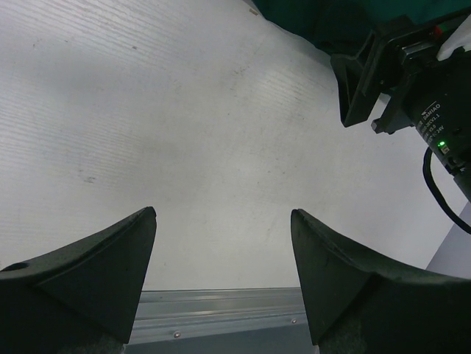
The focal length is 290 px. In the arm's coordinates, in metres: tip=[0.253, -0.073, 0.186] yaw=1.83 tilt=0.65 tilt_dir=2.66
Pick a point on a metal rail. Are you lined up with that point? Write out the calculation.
Metal rail: pixel (221, 314)
Where the gripper would land if it went straight down: (152, 134)
Gap right in the picture ≈ 0.072 m
Gap up in the picture ≈ -0.296 m
Picture right, in the arm's axes = (cos(yaw), sin(yaw)) = (cos(1.83), sin(1.83)) = (-0.256, 0.967)
Picture up, in the arm's axes = (-sin(yaw), cos(yaw)) = (-0.967, -0.256)
Move = gap right × picture right + gap up × picture up = 0.072 × (-0.256, 0.967) + (-0.296) × (-0.967, -0.256) = (0.268, 0.145) m
Goal = tip + move = (0.253, -0.073) + (0.268, 0.145) = (0.521, 0.072) m
Length of the move = √(0.268² + 0.145²) = 0.305 m
Lined up (within 0.02 m)? 0.305 ≥ 0.02, so no
